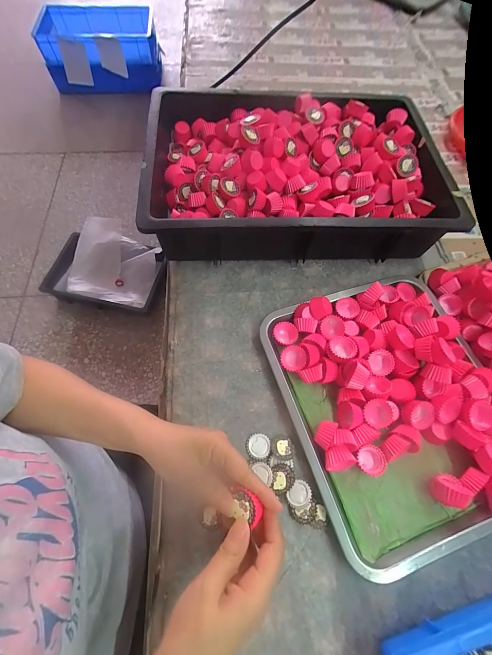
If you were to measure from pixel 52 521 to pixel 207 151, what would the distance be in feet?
1.703

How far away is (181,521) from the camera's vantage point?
0.313m

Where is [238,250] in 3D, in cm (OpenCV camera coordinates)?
(-1.1, -11.4, 43.1)

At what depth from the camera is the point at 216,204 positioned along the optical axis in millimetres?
441

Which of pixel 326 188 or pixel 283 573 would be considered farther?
pixel 326 188

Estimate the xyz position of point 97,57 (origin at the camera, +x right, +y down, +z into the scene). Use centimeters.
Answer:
(-99.6, -180.5, 196.5)

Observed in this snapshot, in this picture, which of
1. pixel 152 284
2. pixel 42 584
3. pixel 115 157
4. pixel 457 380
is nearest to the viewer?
pixel 42 584

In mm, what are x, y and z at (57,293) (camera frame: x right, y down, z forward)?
(-783, -142, 1219)

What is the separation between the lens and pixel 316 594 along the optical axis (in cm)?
29.1

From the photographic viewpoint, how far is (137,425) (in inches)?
11.17

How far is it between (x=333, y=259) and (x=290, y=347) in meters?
0.179

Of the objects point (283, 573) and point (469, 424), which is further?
point (469, 424)

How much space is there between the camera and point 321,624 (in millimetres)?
282

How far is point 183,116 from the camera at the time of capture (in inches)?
20.61

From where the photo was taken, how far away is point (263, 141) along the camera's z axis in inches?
17.49

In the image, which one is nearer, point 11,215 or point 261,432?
point 261,432

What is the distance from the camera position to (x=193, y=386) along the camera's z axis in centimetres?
37.4

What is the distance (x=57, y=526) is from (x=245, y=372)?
235mm

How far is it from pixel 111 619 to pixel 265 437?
0.835 ft

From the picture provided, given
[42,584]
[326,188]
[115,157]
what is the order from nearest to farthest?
[42,584] → [326,188] → [115,157]

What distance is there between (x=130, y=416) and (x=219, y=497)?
115mm

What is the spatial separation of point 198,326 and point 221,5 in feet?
3.179

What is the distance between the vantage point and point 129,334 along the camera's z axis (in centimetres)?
118.5
